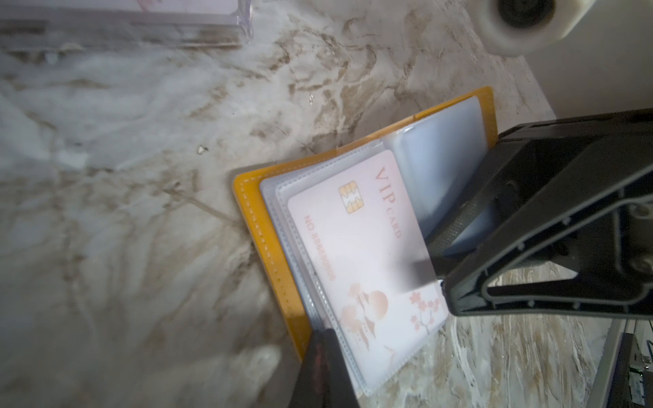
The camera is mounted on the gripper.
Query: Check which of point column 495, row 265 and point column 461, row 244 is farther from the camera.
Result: Point column 461, row 244
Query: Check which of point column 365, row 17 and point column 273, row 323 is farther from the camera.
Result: Point column 365, row 17
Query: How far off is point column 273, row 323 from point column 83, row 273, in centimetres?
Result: 6.2 cm
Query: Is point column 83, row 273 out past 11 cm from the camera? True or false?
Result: False
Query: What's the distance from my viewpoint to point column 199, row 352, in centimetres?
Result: 7.9 cm
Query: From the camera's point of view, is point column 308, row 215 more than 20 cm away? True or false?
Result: False
